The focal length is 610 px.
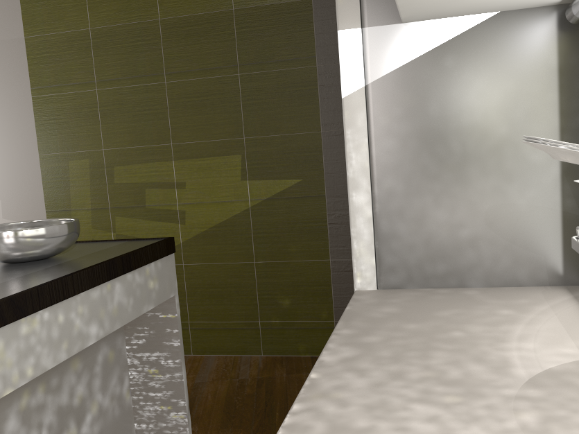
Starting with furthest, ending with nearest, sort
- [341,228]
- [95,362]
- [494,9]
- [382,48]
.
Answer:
[341,228], [95,362], [382,48], [494,9]

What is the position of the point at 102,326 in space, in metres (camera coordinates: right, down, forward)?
(-0.50, 0.29, 1.64)

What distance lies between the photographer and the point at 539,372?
80 cm

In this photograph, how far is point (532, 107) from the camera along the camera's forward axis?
3.94 ft

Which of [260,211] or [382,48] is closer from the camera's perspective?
[382,48]

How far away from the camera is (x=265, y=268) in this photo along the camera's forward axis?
416 cm

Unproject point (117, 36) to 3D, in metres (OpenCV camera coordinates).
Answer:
(-1.17, -1.23, 4.20)

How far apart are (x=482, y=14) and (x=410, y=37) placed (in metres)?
0.14

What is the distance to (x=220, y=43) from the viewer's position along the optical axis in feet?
13.3

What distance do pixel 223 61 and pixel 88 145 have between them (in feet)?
3.81

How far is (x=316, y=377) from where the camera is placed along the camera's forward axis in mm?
839

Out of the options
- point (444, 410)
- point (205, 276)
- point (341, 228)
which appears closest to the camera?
point (444, 410)

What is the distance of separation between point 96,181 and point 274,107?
1.41 m

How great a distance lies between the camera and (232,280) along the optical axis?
4226mm

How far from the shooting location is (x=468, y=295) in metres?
1.21

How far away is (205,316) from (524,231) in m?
3.32

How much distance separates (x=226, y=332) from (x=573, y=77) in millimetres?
3433

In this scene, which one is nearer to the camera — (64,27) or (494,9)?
(494,9)

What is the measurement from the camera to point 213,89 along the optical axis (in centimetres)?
409

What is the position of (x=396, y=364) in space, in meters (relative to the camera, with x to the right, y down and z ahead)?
(0.15, 0.21, 0.87)

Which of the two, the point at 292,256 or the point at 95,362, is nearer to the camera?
the point at 95,362

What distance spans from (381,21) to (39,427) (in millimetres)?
1373

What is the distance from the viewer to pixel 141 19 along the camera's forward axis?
13.6ft
